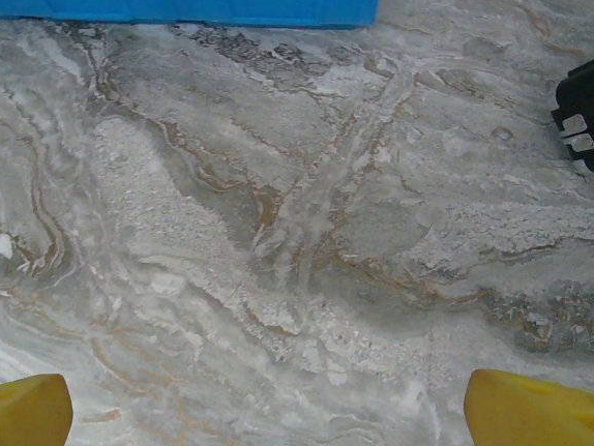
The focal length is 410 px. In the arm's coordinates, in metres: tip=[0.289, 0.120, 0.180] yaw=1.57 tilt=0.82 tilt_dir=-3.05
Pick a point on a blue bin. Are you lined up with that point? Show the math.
Blue bin: pixel (261, 8)
Going straight down, the gripper lands at: (296, 396)
Gap right in the picture ≈ -0.011 m
Gap up in the picture ≈ 0.271 m
Picture right, in the arm's axes = (cos(yaw), sin(yaw)) = (cos(1.57), sin(1.57)) = (0.001, 1.000)
Picture up, in the arm's axes = (-sin(yaw), cos(yaw)) = (-1.000, 0.001)
Move = gap right × picture right + gap up × picture up = -0.011 × (0.001, 1.000) + 0.271 × (-1.000, 0.001) = (-0.271, -0.011) m
Goal = tip + move = (0.289, 0.120) + (-0.271, -0.011) = (0.018, 0.109) m
Distance to move = √((-0.271)² + (-0.011)²) = 0.271 m
Lined up (within 0.02 m)? 0.271 ≥ 0.02, so no
